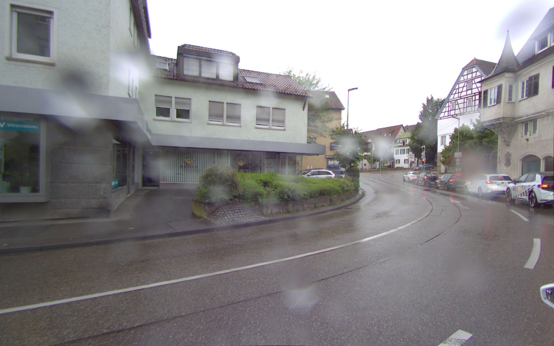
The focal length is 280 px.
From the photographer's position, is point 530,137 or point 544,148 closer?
point 544,148

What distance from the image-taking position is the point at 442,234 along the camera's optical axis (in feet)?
23.6

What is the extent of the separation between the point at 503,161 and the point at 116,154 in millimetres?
30128

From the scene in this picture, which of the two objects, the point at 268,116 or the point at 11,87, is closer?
the point at 11,87

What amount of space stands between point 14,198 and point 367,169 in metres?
68.7

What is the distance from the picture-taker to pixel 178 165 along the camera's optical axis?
18.2 m

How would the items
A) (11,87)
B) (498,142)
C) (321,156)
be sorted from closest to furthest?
(11,87)
(498,142)
(321,156)

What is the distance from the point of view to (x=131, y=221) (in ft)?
27.0

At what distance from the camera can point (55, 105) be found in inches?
308

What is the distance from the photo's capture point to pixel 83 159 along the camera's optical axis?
8599 mm

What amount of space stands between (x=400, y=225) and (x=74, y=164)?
9854 mm

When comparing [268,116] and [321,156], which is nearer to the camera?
[268,116]

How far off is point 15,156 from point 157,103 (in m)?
7.42

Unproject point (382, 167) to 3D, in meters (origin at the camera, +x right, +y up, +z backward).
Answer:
(25.60, 1.82, -70.15)

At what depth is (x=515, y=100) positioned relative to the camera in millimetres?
22473

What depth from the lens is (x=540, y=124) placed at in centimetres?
2023

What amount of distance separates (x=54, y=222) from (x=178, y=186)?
33.4 ft

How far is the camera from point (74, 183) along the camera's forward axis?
8.55 meters

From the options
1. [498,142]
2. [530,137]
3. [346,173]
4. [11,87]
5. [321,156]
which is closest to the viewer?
[11,87]

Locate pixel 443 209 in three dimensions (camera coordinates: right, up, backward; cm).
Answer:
(675, -138, -1170)

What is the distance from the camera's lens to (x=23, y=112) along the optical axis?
7751 millimetres

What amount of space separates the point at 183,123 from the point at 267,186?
32.8 ft

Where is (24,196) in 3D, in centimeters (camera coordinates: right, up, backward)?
(-703, -57, -783)
